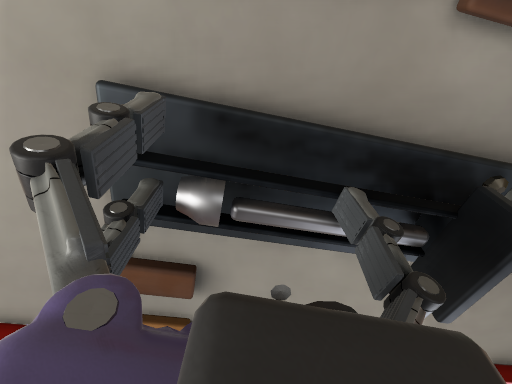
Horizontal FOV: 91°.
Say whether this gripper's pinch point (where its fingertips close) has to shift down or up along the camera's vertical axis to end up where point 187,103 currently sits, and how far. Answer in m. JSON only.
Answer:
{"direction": "up", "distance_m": 0.048}

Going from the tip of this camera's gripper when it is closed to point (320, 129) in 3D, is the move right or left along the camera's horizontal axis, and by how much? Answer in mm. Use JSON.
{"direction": "right", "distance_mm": 41}

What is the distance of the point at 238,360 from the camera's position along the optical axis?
0.020 m

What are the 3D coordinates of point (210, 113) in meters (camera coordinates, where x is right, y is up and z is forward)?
(-0.028, 0.048, 0.156)

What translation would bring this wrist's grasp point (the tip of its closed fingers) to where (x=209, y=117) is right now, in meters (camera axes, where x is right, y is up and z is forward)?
(-0.029, 0.041, 0.003)

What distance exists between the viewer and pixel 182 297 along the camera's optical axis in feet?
0.867

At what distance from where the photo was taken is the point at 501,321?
0.325m

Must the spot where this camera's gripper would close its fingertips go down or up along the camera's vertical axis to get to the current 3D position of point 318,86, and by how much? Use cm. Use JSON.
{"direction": "up", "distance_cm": 6.2}

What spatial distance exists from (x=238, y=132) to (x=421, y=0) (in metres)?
0.122

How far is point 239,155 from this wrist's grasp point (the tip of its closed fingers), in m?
0.030

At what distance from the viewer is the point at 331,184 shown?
0.558ft

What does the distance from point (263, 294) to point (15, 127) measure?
259 millimetres

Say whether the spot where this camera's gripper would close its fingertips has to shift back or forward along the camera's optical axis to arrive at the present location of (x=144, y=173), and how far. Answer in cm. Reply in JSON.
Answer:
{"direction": "forward", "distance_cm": 2.5}

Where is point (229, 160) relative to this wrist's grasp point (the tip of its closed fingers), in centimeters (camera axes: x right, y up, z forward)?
(-1.8, 1.7, 2.1)

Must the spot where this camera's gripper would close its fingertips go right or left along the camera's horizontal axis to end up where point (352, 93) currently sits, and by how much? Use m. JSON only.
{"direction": "right", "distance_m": 0.062}

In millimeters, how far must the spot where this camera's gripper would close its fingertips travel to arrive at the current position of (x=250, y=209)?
17

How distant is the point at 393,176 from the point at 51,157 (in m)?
0.194

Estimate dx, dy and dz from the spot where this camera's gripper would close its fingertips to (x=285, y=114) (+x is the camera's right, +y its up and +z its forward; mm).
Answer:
(20, 47, 15)

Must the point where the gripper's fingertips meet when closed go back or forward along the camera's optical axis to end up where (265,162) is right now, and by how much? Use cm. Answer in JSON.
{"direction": "forward", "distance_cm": 2.2}

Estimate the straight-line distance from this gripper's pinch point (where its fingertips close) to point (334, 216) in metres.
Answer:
0.057
